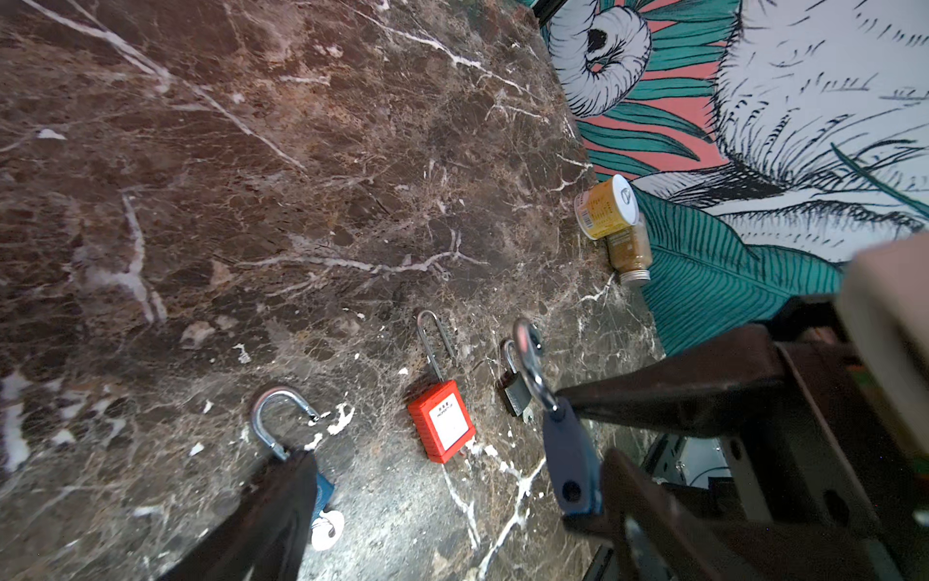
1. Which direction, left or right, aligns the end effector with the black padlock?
right
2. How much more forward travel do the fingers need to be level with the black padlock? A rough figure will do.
18 centimeters
